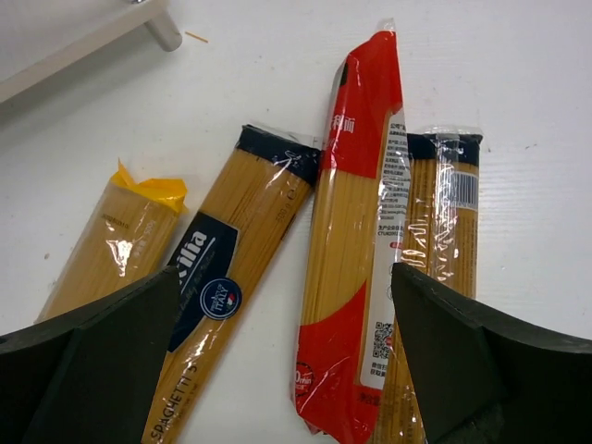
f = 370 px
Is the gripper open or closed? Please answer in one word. Open
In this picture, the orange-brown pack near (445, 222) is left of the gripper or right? right
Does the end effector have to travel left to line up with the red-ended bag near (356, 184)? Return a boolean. false
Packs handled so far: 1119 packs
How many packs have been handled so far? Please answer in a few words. 1119 packs
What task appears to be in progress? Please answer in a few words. Picking up packs of spaghetti
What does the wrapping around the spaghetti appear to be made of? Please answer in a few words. Clear and coloured plastic film
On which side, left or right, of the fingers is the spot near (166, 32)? left
